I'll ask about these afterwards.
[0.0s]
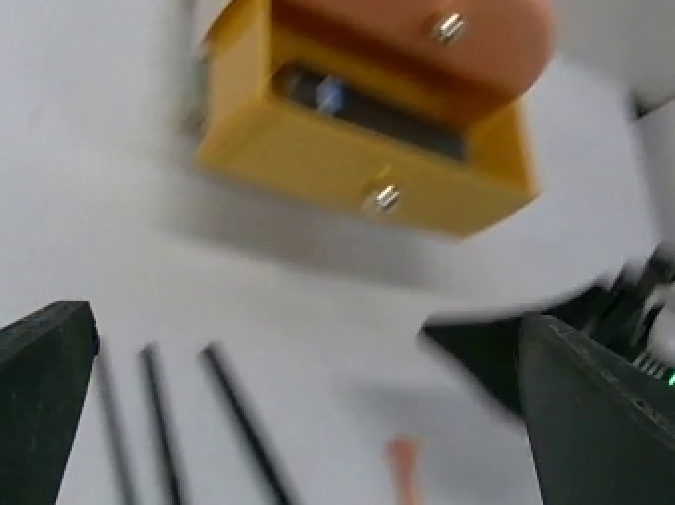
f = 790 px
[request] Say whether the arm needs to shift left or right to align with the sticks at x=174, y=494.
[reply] Left.
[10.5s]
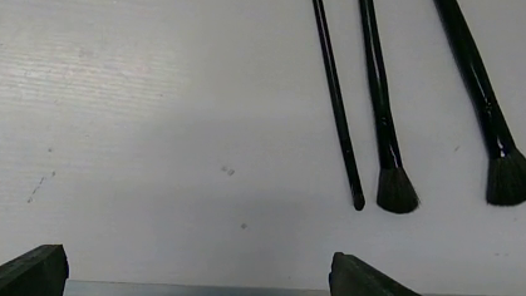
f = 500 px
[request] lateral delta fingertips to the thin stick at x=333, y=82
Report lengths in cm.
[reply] 8.3 centimetres to the right.
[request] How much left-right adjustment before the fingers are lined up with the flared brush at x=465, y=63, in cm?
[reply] 17.4 centimetres to the right.
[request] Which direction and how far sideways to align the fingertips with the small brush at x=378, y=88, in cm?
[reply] 11.3 centimetres to the right.
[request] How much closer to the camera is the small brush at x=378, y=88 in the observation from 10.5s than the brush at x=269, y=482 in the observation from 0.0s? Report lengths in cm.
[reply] 19.3 centimetres.
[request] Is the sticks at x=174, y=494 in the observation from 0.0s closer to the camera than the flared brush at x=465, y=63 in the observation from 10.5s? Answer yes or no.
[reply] No.
